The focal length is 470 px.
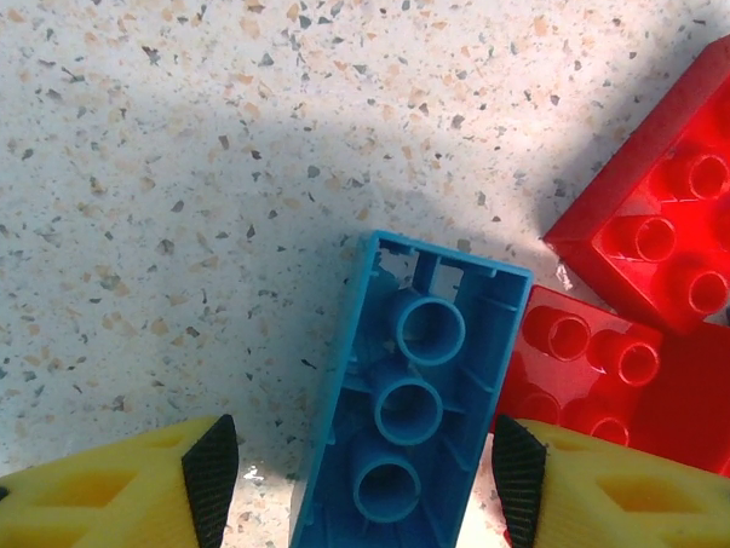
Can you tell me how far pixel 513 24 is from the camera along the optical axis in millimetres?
107

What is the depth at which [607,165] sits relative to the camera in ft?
0.36

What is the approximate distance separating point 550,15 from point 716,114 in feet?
0.14

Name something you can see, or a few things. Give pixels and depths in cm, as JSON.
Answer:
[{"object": "upturned blue brick", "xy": [396, 427], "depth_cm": 8.9}]

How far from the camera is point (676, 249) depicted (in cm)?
9.7

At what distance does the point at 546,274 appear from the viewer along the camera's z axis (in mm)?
114

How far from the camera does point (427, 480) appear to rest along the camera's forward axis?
0.10 meters

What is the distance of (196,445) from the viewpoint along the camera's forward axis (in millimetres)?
76

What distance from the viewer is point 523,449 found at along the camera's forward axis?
0.08 m

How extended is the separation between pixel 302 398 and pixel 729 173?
0.10 metres

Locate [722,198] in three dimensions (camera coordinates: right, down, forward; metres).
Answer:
(0.074, -0.016, 0.097)

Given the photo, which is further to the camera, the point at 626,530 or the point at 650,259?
the point at 650,259

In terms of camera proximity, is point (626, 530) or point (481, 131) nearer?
point (626, 530)

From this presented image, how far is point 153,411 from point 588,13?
0.444 ft

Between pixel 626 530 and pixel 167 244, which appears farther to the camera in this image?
pixel 167 244

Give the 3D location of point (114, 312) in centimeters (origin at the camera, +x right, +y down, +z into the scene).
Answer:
(-5.5, 0.8, 10.2)

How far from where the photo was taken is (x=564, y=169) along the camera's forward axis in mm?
111

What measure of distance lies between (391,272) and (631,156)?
2.34 inches
